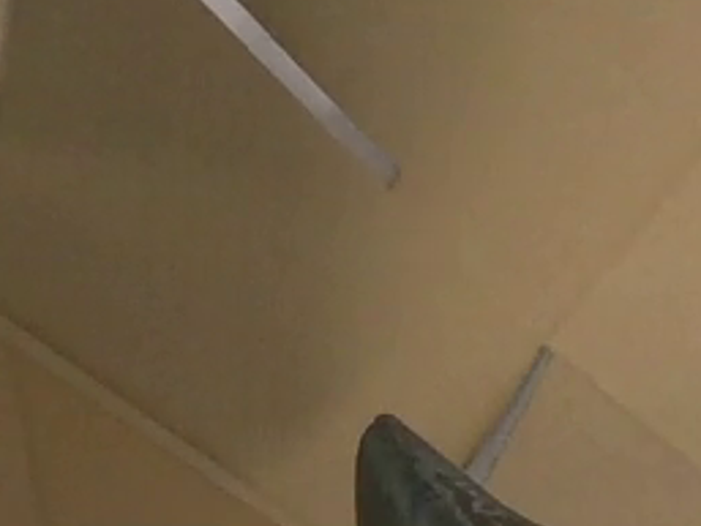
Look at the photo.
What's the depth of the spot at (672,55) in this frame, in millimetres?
255

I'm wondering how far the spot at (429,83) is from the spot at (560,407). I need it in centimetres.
7.7

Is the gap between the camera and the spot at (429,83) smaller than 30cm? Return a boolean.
true

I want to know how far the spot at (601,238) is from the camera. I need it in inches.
10.2

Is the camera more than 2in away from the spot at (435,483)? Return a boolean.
true

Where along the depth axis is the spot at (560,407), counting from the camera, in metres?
0.260

